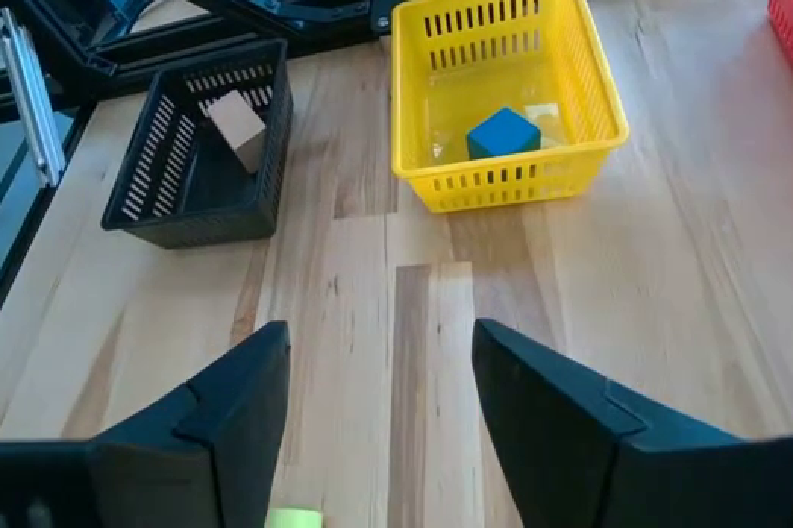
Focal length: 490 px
Quick question: does the yellow tray located at <513, 73> need to move left to line up with the motionless gripper? Yes or no?
Yes
Is the black tray located at <202, 157> to the right of the blue block located at <501, 134> or to the left of it, in the image?
Left
Is the tan block located at <237, 126> positioned on the right of my jaws? Yes or no?
No
To get the black tray located at <202, 157> to the yellow tray located at <513, 73>, which way does it have to go in the frame: down or up?
Up
